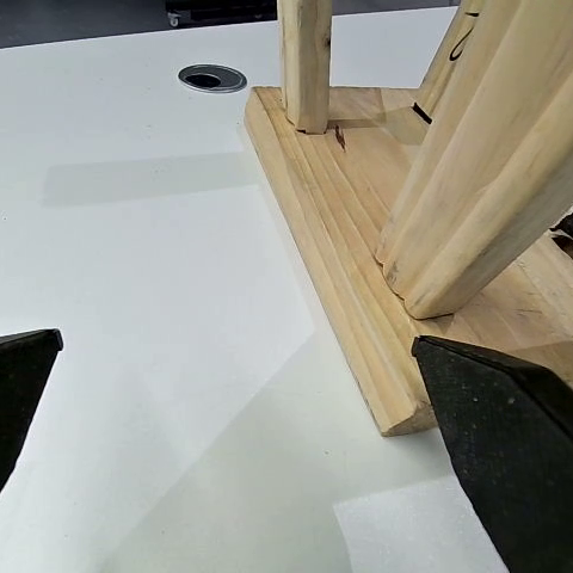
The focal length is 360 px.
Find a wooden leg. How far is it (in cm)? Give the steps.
Location: (310, 71)
Edge pixels: (282, 66), (328, 66)
Span in pixels = 328 − 282 = 46 px
Real span ≈ 2.4 cm
Distance from the camera = focal length × real span ÷ span in pixels = 360 × 2.4 ÷ 46 = 18.8 cm
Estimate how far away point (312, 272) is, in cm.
17.3
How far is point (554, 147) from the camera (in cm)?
7.2
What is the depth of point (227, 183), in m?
0.224
